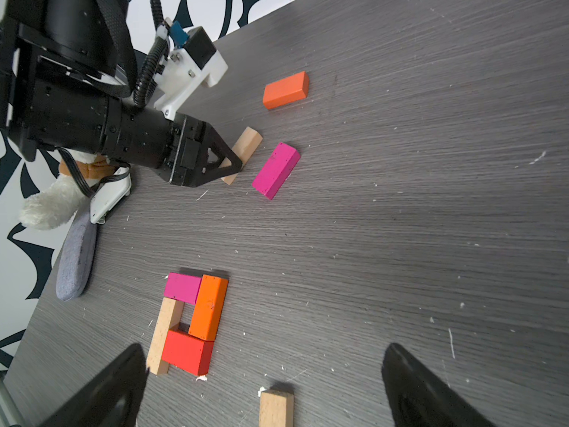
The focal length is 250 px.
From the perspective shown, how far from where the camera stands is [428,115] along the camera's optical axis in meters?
0.239

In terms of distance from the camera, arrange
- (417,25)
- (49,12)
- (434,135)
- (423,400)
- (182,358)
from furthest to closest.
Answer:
(417,25), (182,358), (434,135), (49,12), (423,400)

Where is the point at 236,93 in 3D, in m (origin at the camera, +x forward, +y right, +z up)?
(0.411, -0.081, 0.187)

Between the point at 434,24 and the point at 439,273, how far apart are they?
0.243 meters

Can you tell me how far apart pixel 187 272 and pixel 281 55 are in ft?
1.086

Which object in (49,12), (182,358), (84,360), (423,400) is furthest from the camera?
(84,360)

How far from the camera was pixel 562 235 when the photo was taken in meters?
0.170

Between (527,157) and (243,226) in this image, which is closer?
(527,157)

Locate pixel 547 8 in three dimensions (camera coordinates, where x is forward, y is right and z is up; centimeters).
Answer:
(22.3, 21.9, 16.0)

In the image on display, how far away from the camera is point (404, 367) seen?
0.279 ft

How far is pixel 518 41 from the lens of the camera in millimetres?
225

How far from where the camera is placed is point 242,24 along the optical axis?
50.6cm

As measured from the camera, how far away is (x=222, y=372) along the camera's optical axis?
24.7 cm

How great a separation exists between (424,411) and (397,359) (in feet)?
0.049

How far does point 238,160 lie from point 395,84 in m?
0.189

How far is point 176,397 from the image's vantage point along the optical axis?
0.263m

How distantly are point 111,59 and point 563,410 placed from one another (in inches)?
14.19

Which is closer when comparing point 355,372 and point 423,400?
point 423,400

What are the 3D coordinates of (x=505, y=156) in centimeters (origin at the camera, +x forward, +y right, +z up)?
(20.0, 16.6, 4.0)

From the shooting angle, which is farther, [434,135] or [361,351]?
[434,135]

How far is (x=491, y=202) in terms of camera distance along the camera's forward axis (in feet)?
0.634

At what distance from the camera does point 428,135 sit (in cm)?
23.3

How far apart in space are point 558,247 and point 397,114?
6.02 inches
